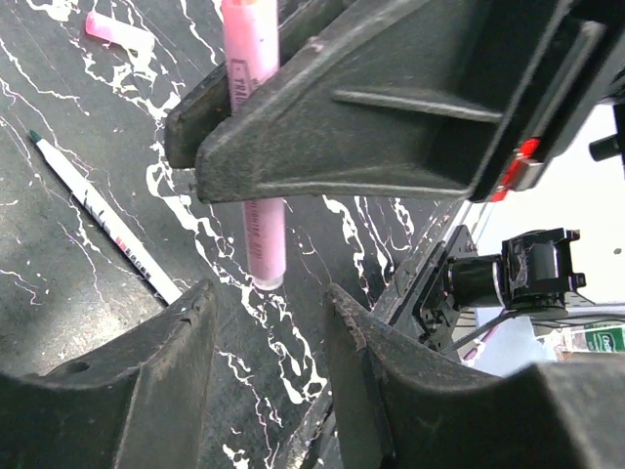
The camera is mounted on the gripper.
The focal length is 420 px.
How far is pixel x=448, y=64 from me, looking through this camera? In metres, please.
0.111 m.
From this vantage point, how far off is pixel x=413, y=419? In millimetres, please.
55 mm.
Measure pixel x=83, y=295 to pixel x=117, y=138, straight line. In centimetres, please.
9.4 cm.
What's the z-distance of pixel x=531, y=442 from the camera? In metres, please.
0.037 m.
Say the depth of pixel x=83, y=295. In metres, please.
0.210 m.
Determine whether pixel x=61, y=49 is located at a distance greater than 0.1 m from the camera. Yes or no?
Yes.
